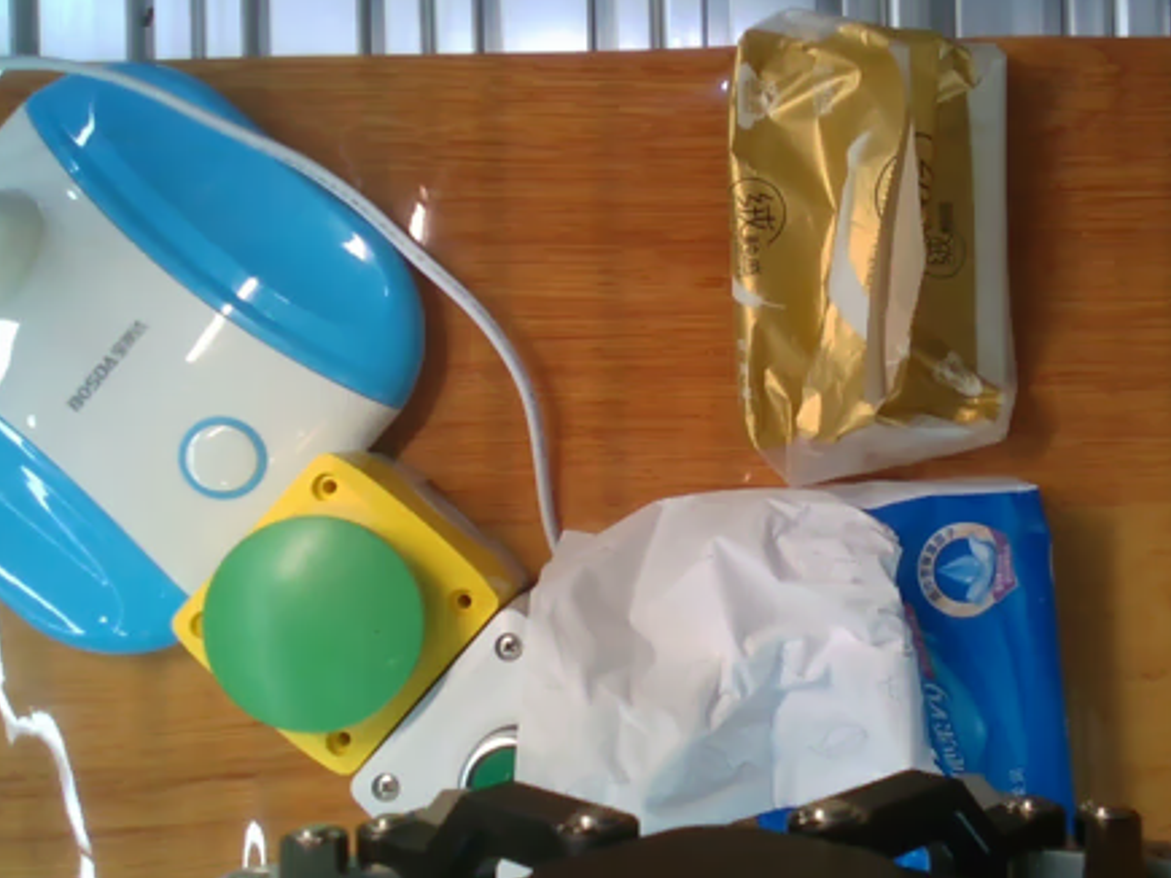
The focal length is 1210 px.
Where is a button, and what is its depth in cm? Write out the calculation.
Pixel: (222, 456)
Opposite edges: (181, 459), (265, 459)
Span in the image = 265 − 181 = 84 px
Physical span ≈ 2.6 cm
Depth = focal length × physical span / span in the image = 1210 × 2.6 / 84 = 37.5 cm
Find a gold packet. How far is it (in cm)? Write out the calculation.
Pixel: (868, 106)
Opposite edges: (732, 249), (1004, 242)
Span in the image = √((1004 − 732)² + (249 − 242)²) = 272 px
Physical span ≈ 9.1 cm
Depth = focal length × physical span / span in the image = 1210 × 9.1 / 272 = 40.5 cm
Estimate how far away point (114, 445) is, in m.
0.39
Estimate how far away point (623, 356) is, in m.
0.43
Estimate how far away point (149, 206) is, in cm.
39.3
